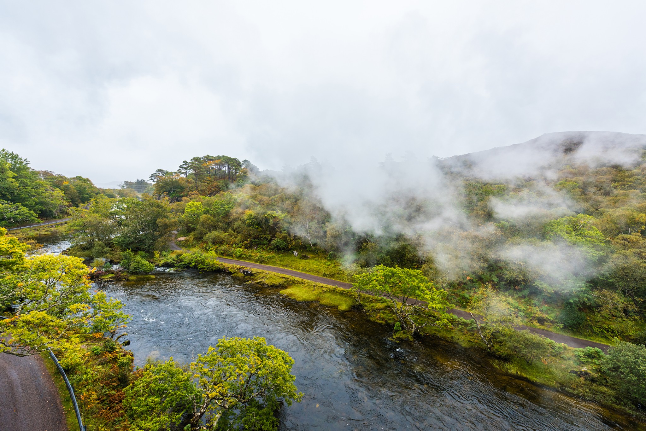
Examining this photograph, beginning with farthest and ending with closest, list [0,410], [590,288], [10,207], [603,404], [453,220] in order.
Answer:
[10,207] → [453,220] → [590,288] → [603,404] → [0,410]

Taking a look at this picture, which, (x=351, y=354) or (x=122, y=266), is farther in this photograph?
(x=122, y=266)

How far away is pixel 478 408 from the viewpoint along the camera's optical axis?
11.8 metres

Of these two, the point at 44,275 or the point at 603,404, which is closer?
the point at 44,275

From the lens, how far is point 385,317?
65.3ft

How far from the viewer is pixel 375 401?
12062 millimetres

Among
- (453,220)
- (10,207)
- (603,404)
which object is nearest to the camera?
(603,404)

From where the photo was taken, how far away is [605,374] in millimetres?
12766

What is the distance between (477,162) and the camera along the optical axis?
159 ft

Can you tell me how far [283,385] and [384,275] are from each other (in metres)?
11.9

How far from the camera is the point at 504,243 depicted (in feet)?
74.2

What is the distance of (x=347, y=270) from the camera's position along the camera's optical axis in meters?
26.8

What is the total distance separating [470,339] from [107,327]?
83.6 ft

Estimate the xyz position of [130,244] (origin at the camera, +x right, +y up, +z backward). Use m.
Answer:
(-31.63, -4.83, -33.53)

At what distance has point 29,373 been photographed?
1062 centimetres

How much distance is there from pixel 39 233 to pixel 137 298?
3825cm

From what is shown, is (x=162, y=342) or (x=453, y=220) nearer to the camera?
(x=162, y=342)

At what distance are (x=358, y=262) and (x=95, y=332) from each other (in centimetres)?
2390

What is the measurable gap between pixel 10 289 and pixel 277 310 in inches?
657

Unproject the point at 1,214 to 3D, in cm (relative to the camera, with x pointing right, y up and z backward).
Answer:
(-5793, 17, -3675)

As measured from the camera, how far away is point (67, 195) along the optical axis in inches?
2367

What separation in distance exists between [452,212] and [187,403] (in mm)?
33148

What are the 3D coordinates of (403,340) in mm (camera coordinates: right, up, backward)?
(6864, -10639, -17359)
